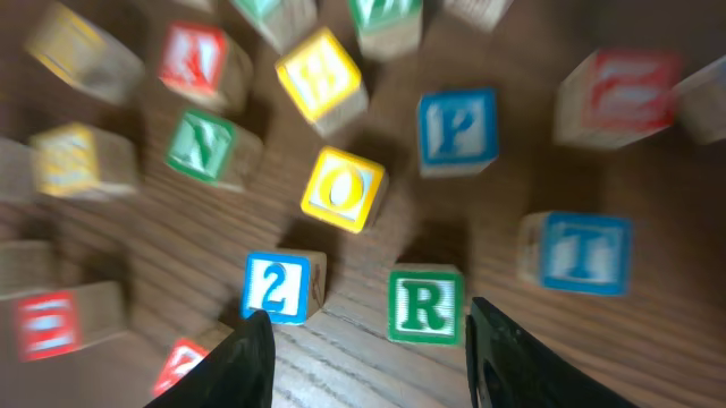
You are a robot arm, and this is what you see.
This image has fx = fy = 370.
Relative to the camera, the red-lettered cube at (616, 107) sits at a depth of 14.5 cm.
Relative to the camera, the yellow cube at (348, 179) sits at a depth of 16.1 cm.
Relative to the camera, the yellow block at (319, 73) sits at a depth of 16.6 cm.
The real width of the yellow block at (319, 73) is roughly 3.2 cm.
